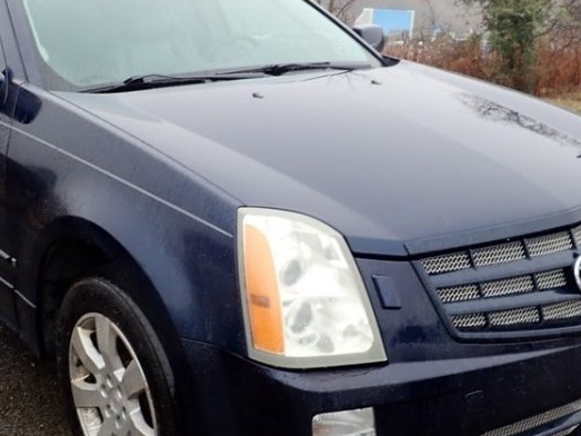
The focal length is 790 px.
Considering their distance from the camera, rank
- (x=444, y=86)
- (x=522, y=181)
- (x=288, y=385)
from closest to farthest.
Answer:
(x=288, y=385) < (x=522, y=181) < (x=444, y=86)

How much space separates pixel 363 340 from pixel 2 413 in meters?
1.83

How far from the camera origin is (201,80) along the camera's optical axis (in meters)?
2.96

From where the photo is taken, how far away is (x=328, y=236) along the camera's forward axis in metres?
1.93

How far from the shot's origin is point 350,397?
183 cm

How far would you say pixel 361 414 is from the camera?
186cm

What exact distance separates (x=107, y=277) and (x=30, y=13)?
1.28m

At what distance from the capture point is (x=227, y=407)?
1.93 meters

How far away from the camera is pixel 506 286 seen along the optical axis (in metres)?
2.02

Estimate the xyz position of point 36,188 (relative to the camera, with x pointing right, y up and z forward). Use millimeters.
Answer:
(-840, 97, 2574)

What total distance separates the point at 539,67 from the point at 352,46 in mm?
11715

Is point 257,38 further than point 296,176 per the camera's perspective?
Yes

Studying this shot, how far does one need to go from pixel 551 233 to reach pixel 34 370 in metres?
2.30

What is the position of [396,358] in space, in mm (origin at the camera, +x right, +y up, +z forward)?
(248, -331, 1870)

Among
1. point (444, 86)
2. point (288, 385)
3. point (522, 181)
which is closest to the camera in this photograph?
point (288, 385)

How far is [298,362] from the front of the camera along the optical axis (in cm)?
185

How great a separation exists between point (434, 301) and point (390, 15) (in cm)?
1689

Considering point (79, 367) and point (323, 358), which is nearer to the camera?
point (323, 358)

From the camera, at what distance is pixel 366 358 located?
186 cm

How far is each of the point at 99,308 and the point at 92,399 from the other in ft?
1.10

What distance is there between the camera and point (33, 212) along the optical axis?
2.58 m

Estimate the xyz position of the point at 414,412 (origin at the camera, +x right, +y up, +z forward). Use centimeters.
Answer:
(29, -46, 187)

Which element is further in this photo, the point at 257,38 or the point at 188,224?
the point at 257,38
